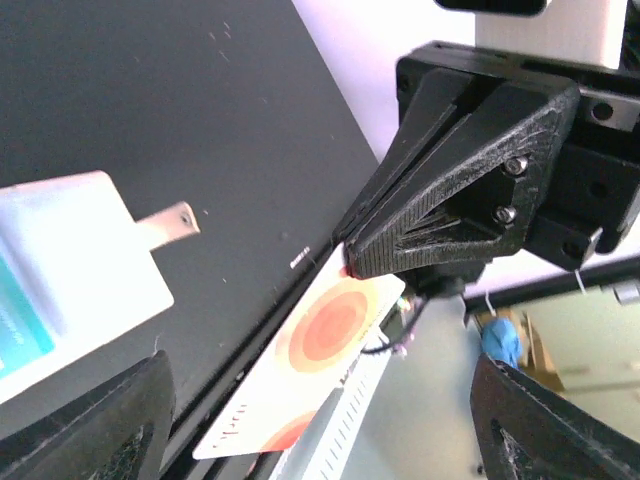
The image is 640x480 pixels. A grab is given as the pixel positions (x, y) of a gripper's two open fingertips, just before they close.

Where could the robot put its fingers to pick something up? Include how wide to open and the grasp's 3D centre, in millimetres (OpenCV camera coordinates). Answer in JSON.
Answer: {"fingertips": [[150, 191], [181, 268]], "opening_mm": 60, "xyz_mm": [-112, -10, 282]}

